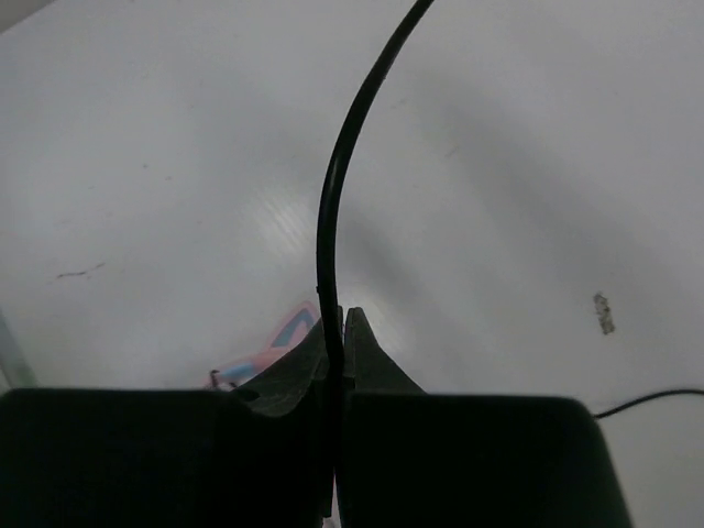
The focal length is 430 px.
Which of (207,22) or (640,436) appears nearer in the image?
(640,436)

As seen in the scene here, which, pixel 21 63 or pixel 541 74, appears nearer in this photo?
pixel 541 74

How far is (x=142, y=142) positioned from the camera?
1.247 ft

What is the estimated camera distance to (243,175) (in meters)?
0.368

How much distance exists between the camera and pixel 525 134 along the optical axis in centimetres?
36.5

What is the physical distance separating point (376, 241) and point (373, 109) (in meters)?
0.120

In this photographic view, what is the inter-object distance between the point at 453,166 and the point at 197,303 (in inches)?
9.32

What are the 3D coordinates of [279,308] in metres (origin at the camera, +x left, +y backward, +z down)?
(0.064, -0.339, 0.037)

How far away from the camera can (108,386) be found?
0.330 metres

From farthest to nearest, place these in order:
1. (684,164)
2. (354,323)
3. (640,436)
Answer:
(684,164) > (640,436) > (354,323)

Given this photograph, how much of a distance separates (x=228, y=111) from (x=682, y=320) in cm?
40.7

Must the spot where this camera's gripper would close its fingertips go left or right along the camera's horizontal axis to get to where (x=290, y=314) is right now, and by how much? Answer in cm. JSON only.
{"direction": "left", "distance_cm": 4.6}

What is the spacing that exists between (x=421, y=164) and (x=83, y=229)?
0.292 m

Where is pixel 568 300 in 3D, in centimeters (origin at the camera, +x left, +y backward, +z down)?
(-15.8, -33.0, 3.1)

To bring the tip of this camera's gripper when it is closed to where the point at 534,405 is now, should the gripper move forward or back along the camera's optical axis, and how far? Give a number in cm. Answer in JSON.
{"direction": "back", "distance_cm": 11.6}

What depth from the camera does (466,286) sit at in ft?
1.102

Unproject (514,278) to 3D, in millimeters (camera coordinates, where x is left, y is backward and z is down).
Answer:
(-119, -336, 14)

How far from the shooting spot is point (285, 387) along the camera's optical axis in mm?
79

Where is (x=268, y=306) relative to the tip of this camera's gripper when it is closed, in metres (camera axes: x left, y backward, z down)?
(0.067, -0.190, 0.017)

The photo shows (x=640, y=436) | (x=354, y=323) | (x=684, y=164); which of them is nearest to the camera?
(x=354, y=323)

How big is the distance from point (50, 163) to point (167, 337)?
0.647 ft

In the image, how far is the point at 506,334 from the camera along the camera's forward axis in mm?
326

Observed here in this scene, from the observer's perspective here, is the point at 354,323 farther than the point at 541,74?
No

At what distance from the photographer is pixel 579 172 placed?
354mm

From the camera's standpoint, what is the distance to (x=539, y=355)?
32.1 centimetres

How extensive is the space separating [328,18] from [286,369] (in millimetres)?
401

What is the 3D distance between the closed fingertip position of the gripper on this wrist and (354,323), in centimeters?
2.7
